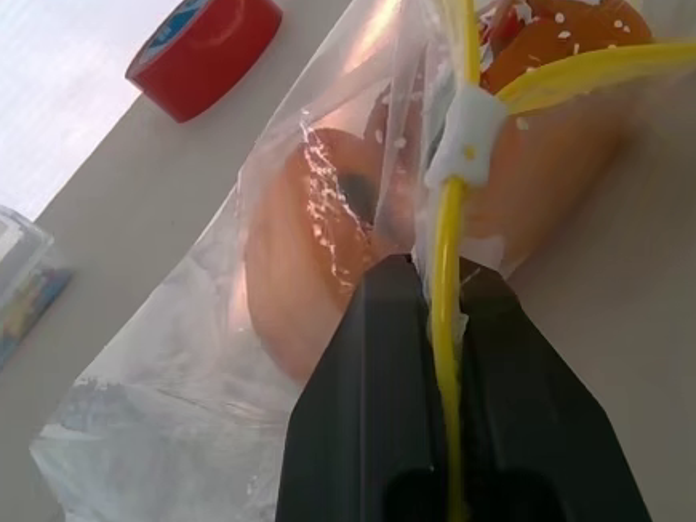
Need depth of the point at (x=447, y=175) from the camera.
About 7.2 cm.

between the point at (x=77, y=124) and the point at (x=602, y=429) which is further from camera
The point at (x=77, y=124), it's more distant.

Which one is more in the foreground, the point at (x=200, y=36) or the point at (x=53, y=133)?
The point at (x=200, y=36).

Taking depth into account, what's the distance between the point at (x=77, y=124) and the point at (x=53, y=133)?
Around 3.2 cm.

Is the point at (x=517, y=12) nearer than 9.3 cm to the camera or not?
no

